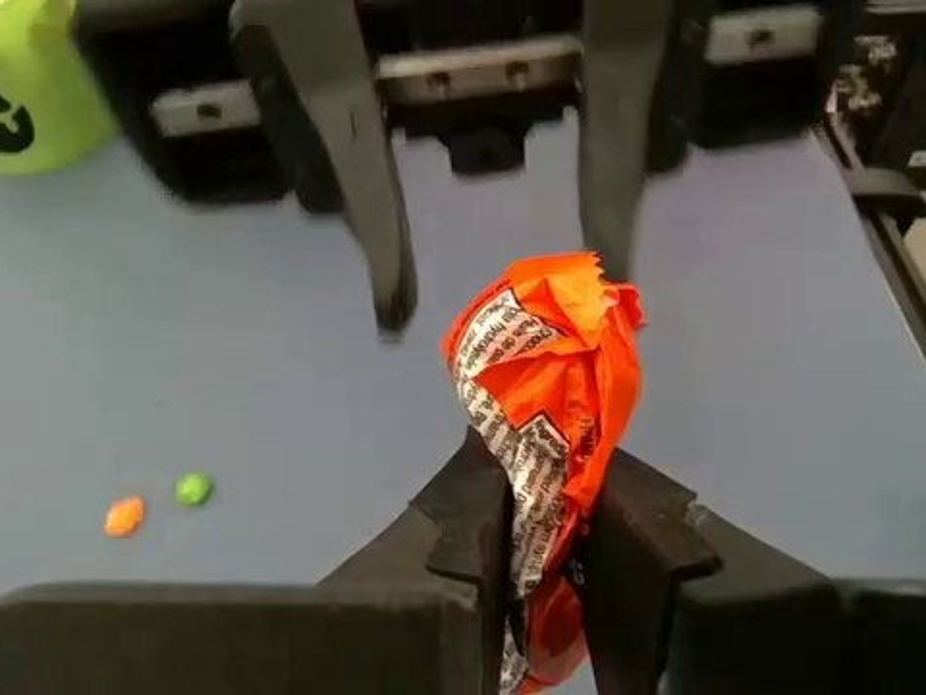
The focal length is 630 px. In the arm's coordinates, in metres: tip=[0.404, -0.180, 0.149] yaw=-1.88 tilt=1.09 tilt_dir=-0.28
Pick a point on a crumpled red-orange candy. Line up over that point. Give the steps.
Crumpled red-orange candy: pixel (543, 435)
Where the gripper would land: (529, 463)
Error right in the picture ≈ 0.000 m
Error up in the picture ≈ -0.011 m, ignoring height (the point only appears above the landing spot because of the viewpoint)
Picture right, in the arm's axes = (cos(yaw), sin(yaw)) = (cos(-1.88), sin(-1.88)) = (-0.304, -0.953)
Picture up, in the arm's axes = (-sin(yaw), cos(yaw)) = (0.953, -0.304)
Move = error right × picture right + error up × picture up = 0.000 × (-0.304, -0.953) + (-0.011) × (0.953, -0.304) = (-0.010, 0.003) m
New position = tip + move = (0.404, -0.180) + (-0.010, 0.003) = (0.394, -0.177) m
Distance to move = √((-0.010)² + 0.003²) = 0.010 m
Already lined up (within 0.02 m)? 0.010 < 0.02, so yes
